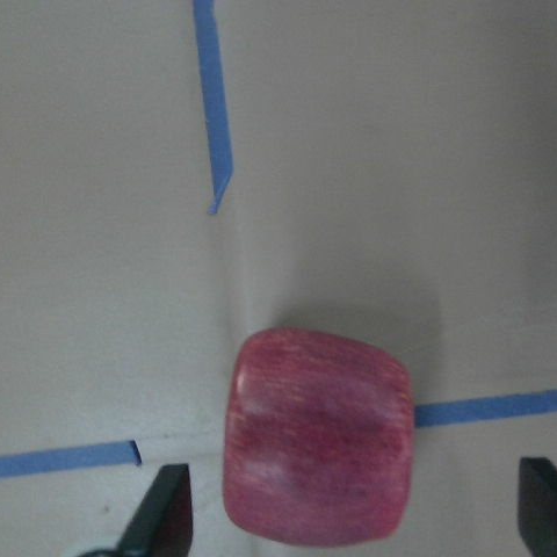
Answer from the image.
gap fingertips the purple apple: 2.6 centimetres
